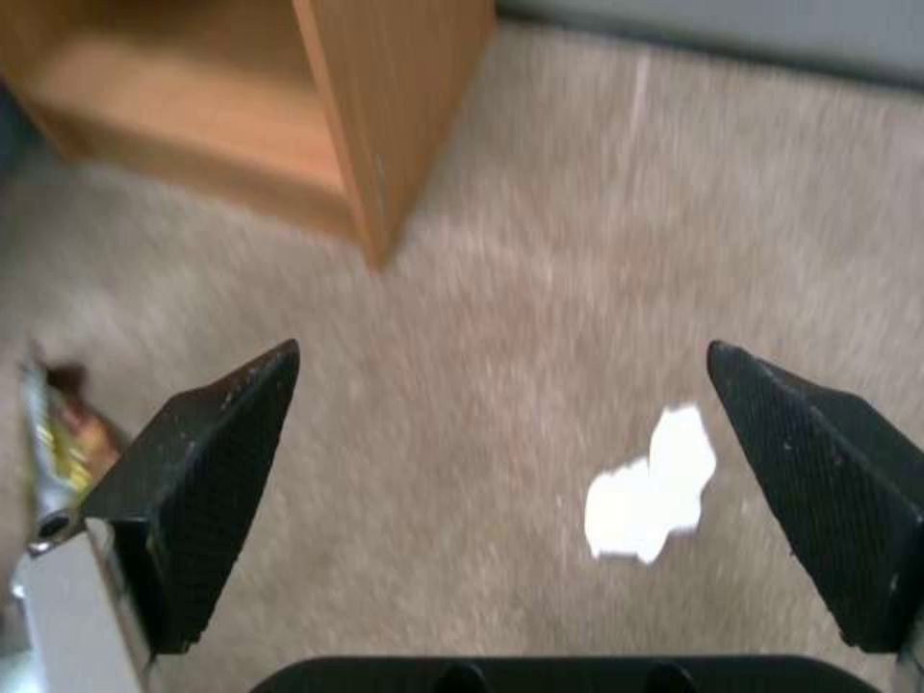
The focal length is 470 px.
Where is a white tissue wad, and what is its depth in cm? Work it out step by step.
Location: (649, 487)
Endpoints: (592, 554), (709, 440)
Apparent size = √((709 - 592)² + (554 - 440)²) = 163 px
Physical size ≈ 10.9 cm
Depth = focal length × physical size / apparent size = 470 × 10.9 / 163 = 31.4 cm
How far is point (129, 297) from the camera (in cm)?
43.0
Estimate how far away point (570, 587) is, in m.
0.301
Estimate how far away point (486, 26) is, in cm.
54.2
